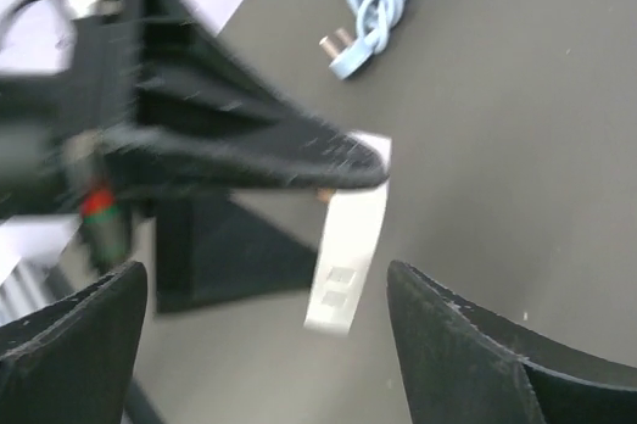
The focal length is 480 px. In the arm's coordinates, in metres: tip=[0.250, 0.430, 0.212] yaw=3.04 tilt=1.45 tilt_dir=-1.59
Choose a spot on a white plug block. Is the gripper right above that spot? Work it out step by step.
White plug block: at (350, 246)
Where the gripper would land: (321, 308)
Offset right in the picture: about 0.022 m
Offset up in the picture: about 0.009 m
Picture right, in the arm's axes = (cos(yaw), sin(yaw)) = (cos(3.04), sin(3.04)) = (-0.995, 0.101)
Picture up, in the arm's axes = (-sin(yaw), cos(yaw)) = (-0.101, -0.995)
Move = offset right * picture right + offset up * picture up = 0.022 * (-0.995, 0.101) + 0.009 * (-0.101, -0.995) = (-0.023, -0.007) m
Goal = tip + move = (0.250, 0.430) + (-0.023, -0.007) = (0.227, 0.423) m
Length of the move = sqrt((-0.023)^2 + (-0.007)^2) = 0.024 m
Lined up (within 0.02 m)? 0.024 >= 0.02, so no
